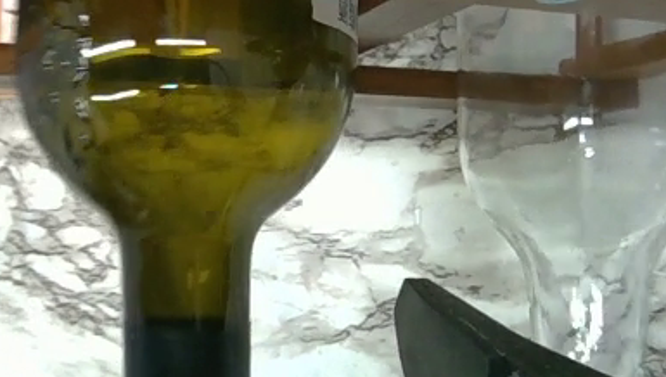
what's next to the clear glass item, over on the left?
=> A green glass bottle.
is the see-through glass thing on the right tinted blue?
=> No, it's clear and colourless.
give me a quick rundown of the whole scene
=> A green glass bottle with a dark-wrapped neck fills the left side, its neck pointing down in the frame, and a clear glass vessel is on the right. A black gripper-like piece pokes in at the bottom. Behind them is a white surface with dark marble-like veining, plus some reddish-brown bars near the top.
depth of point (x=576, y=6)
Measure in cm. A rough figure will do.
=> Point (x=576, y=6) appears at a camera distance of 14 centimetres.
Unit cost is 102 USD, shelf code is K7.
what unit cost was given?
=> 102 USD
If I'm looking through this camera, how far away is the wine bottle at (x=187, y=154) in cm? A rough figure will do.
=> The wine bottle at (x=187, y=154) sits 14 centimetres from the camera.
